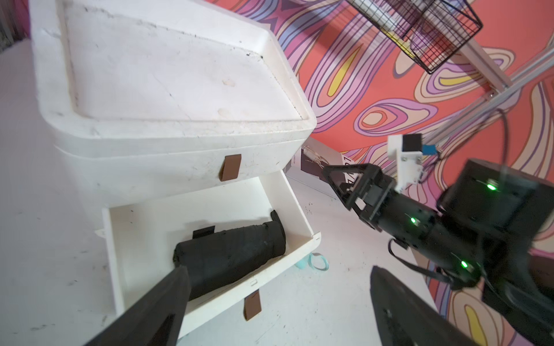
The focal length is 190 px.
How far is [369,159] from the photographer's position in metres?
0.821

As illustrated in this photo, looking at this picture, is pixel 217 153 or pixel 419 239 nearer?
pixel 217 153

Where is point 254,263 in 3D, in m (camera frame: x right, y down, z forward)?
(-0.033, 0.125, 0.275)

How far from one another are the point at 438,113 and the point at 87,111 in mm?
883

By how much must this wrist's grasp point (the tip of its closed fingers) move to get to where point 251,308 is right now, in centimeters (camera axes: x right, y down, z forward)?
(-3.3, 10.7, 13.9)

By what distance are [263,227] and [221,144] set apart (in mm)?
163

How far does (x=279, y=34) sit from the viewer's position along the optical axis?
48.4cm

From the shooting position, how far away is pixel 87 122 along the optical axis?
12.9cm

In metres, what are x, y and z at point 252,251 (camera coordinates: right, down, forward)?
(-0.037, 0.109, 0.276)

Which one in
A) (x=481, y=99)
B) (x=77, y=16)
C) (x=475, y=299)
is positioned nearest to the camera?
(x=77, y=16)

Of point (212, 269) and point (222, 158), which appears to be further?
point (212, 269)

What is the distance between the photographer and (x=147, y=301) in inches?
2.79

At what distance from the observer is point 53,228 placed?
27.4cm

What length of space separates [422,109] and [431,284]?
543mm

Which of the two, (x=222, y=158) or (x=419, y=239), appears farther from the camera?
(x=419, y=239)

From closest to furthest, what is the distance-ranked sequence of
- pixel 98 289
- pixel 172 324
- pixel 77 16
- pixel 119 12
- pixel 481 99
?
pixel 172 324 → pixel 77 16 → pixel 119 12 → pixel 98 289 → pixel 481 99

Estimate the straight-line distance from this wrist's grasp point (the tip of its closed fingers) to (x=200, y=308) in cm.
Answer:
14.9

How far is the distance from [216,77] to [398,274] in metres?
0.661

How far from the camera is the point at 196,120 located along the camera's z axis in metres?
0.176

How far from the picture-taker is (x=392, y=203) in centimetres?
26.2

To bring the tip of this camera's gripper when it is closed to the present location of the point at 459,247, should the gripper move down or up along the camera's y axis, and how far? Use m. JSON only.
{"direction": "down", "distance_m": 0.032}

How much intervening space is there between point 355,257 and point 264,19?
0.606m

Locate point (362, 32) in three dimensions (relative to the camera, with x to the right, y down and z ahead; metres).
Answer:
(0.215, -0.328, 0.493)

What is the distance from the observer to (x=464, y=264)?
21.4 cm

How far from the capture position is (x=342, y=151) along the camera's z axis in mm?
781

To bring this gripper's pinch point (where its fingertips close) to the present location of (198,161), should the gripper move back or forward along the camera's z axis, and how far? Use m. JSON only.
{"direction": "forward", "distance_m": 0.102}

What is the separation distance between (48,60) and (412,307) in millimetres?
245
